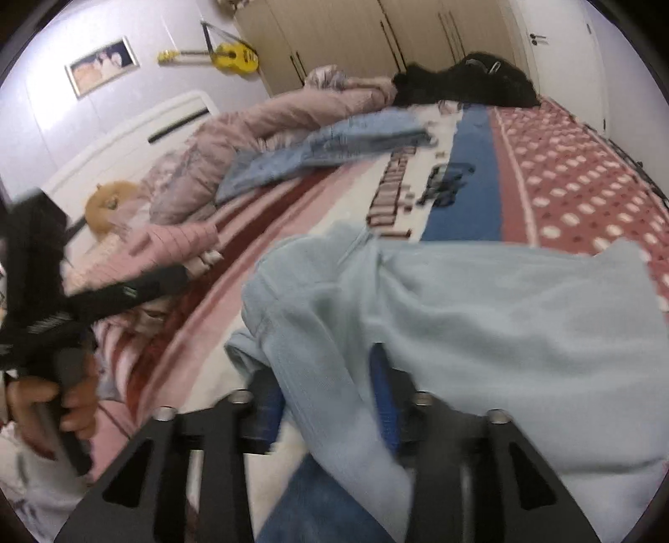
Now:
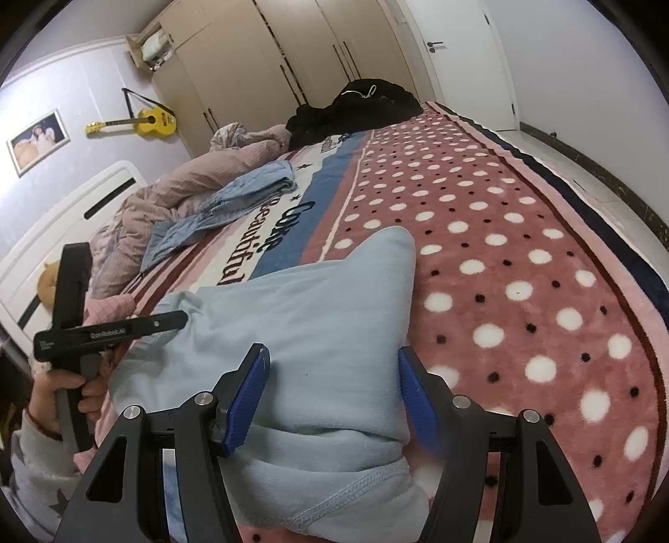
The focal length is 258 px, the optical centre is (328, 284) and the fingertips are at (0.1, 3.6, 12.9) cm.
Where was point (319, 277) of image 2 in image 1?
[570, 272]
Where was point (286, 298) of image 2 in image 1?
[536, 287]
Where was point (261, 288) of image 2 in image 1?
[488, 263]
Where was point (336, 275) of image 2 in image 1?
[599, 277]
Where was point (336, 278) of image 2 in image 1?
[601, 282]
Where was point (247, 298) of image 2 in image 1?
[475, 273]
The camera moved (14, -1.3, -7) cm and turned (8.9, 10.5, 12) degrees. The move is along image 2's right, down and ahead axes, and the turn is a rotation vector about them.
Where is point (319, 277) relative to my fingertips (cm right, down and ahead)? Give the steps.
Match in image 1: (570, 272)
Lens distortion: too large to triangulate
Depth by eye: about 21.5 cm
Right of the camera = (x - centre x) * depth / focal length = (319 - 328) * 21.5 / 258 = -0.8 cm
Down from the camera = (y - centre y) * depth / focal length = (277 - 284) * 21.5 / 258 = -0.6 cm
Offset = (right, down, depth) - fingertips = (-0.8, -0.6, 21.5) - (0.1, 3.6, 12.9) = (-0.9, -4.2, 8.6) cm
Between the fingers? no
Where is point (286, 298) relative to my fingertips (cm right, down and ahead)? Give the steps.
Match in image 1: (536, 287)
Lens distortion: too large to triangulate
Depth by eye: about 21.5 cm
Right of the camera = (x - centre x) * depth / focal length = (286 - 328) * 21.5 / 258 = -3.5 cm
Down from the camera = (y - centre y) * depth / focal length = (298 - 284) * 21.5 / 258 = 1.2 cm
Offset = (right, down, depth) - fingertips = (-3.5, 1.2, 21.5) - (0.1, 3.6, 12.9) = (-3.6, -2.4, 8.6) cm
Between the fingers? no
